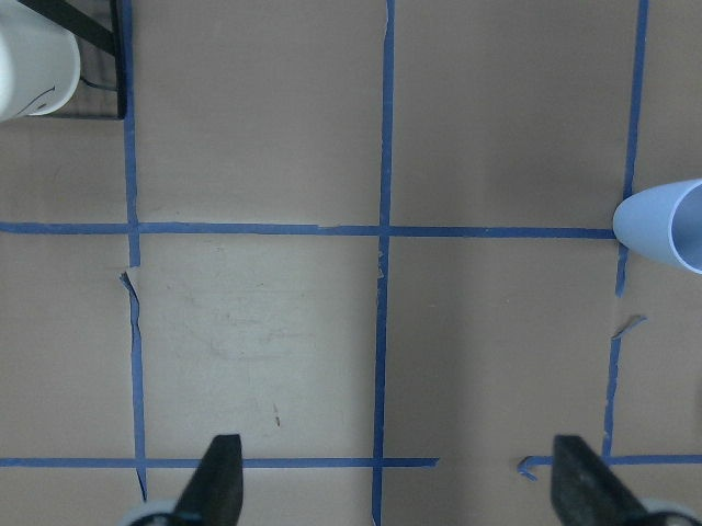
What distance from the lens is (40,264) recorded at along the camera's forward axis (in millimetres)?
487

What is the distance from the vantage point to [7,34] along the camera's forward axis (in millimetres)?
317

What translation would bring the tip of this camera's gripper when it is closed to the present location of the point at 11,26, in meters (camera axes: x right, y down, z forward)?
(-0.231, -0.210, 0.162)

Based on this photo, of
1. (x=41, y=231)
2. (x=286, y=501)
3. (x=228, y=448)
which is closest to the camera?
(x=228, y=448)

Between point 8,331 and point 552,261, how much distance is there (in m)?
0.538

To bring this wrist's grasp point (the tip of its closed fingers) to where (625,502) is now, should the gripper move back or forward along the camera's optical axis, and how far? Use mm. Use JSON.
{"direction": "back", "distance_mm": 50}

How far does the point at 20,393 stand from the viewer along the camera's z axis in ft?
1.645

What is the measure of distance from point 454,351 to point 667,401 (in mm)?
233

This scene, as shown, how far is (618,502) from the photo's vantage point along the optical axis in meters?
0.111

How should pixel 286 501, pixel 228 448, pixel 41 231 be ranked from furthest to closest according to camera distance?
1. pixel 286 501
2. pixel 41 231
3. pixel 228 448

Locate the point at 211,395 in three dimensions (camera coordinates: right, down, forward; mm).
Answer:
(-143, 130, 509)

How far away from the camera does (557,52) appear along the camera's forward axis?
48.3cm

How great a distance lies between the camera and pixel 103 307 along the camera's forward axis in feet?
1.622

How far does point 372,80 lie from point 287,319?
0.799 feet

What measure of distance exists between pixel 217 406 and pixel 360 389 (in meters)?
0.144

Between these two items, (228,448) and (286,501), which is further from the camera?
(286,501)

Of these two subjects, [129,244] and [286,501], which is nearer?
[129,244]

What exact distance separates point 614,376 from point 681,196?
21.1 centimetres

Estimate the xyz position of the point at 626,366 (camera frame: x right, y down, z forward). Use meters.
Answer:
(0.281, 0.105, 0.523)

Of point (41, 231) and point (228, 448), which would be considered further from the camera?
point (41, 231)

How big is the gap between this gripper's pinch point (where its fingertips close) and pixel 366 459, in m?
0.391

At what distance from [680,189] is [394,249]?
0.805 ft

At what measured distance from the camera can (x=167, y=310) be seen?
0.497m

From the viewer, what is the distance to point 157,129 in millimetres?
477

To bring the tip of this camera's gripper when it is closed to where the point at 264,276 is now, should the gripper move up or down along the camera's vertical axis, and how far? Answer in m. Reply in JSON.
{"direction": "up", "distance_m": 0.046}

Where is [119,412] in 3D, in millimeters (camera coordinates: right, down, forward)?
(-234, 147, 508)

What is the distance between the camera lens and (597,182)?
19.67 inches
